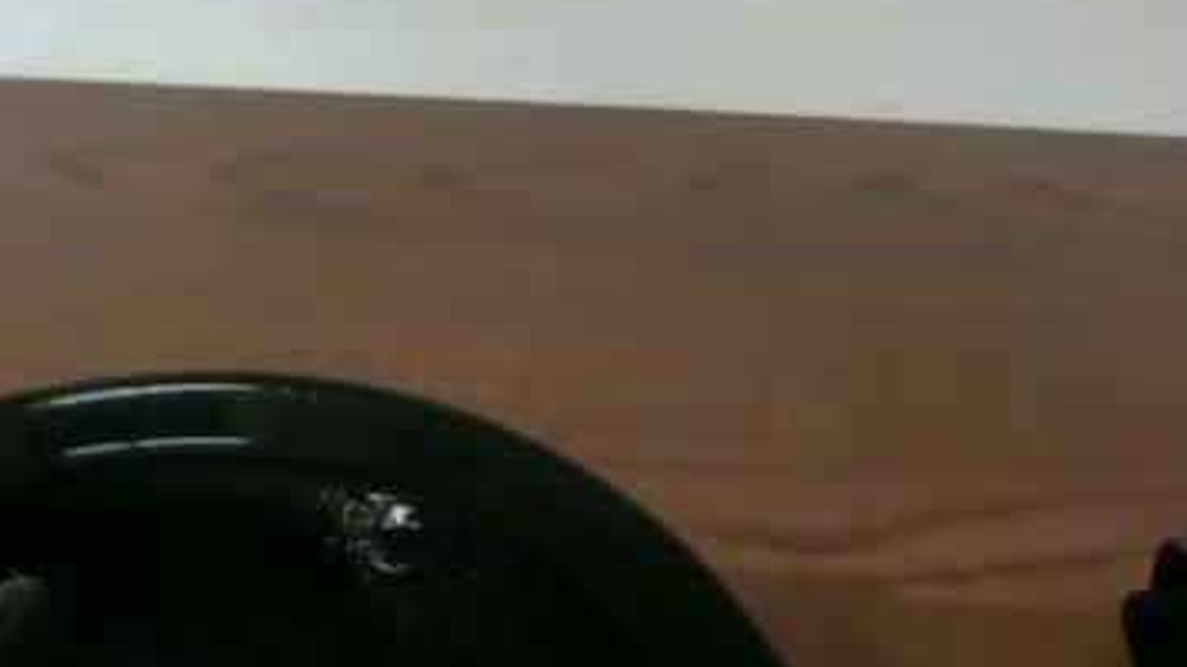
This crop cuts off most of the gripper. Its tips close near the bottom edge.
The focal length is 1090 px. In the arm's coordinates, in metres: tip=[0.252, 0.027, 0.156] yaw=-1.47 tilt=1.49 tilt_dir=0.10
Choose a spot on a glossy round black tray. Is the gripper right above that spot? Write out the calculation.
Glossy round black tray: pixel (395, 651)
Where the gripper would land: below the image
Gap right in the image ≈ -0.047 m
Gap up in the image ≈ 0.132 m
Image right, in the arm's axes = (cos(yaw), sin(yaw)) = (cos(-1.47), sin(-1.47)) = (0.101, -0.995)
Image up, in the arm's axes = (-sin(yaw), cos(yaw)) = (0.995, 0.101)
Move = gap right · image right + gap up · image up = -0.047 · (0.101, -0.995) + 0.132 · (0.995, 0.101) = (0.127, 0.060) m
Goal = tip + move = (0.252, 0.027) + (0.127, 0.060) = (0.379, 0.087) m
Distance to move = √(0.127² + 0.060²) = 0.140 m
Lined up (within 0.02 m)? 0.140 ≥ 0.02, so no
